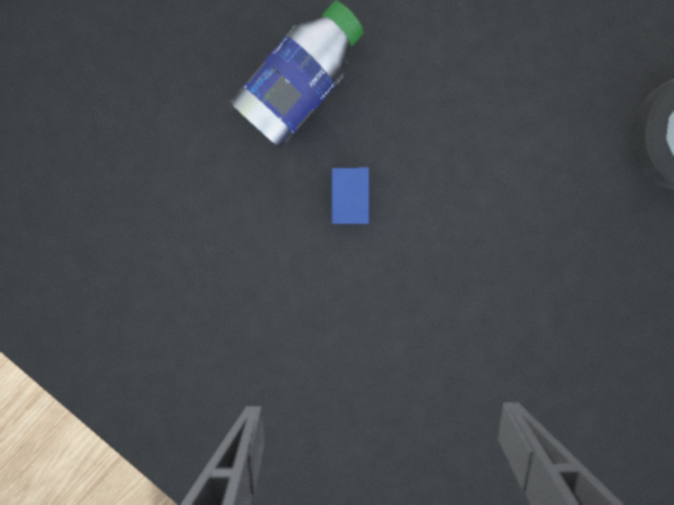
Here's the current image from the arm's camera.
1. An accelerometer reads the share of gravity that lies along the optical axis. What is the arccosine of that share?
Approx. 6 degrees.
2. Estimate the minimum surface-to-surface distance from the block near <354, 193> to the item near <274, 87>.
Approx. 4 centimetres.
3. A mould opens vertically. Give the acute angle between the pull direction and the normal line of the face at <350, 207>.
Approx. 0 degrees.
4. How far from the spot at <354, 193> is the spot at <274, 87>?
Approx. 10 centimetres.
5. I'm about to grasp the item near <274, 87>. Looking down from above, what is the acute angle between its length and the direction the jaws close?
Approx. 47 degrees.
